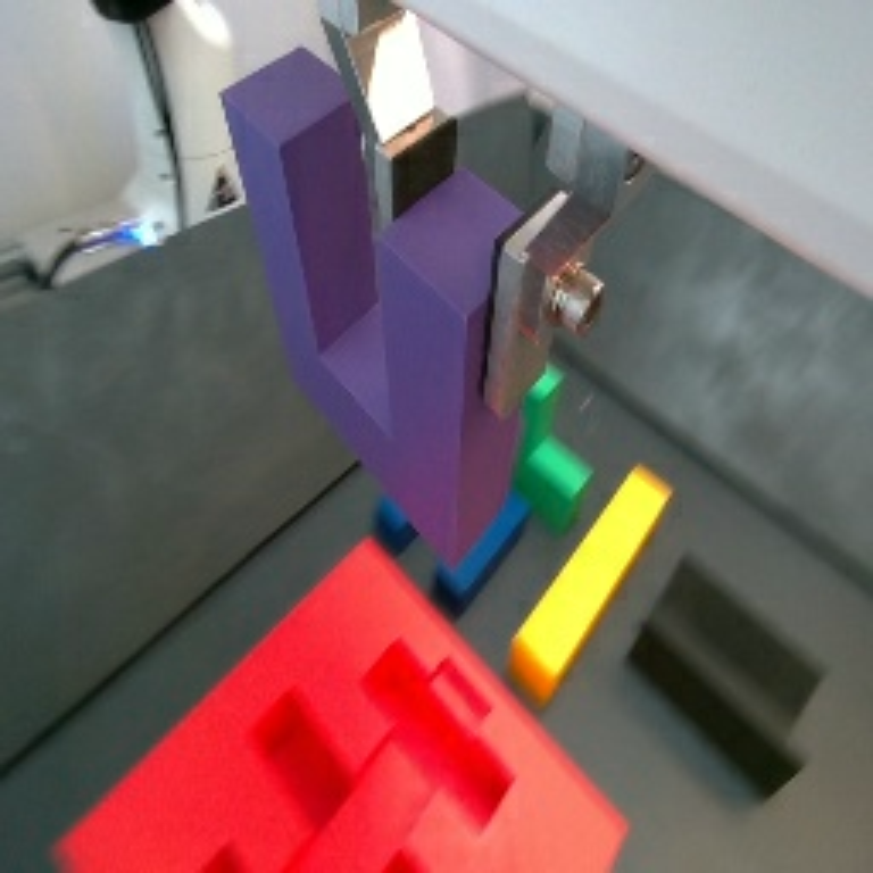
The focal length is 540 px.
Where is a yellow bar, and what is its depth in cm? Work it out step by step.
Position in the image: (554, 635)
Endpoints: (521, 684), (652, 476)
Size in the image = sqrt((652 - 521)^2 + (684 - 476)^2) = 246 px
Actual size: about 20.3 cm
Depth = focal length * actual size / size in the image = 540 * 20.3 / 246 = 44.6 cm
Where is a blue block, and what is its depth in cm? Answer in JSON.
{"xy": [465, 581], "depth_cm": 43.5}
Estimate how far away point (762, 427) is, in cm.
56.0
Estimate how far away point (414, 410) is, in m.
0.159
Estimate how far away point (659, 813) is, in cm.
37.8
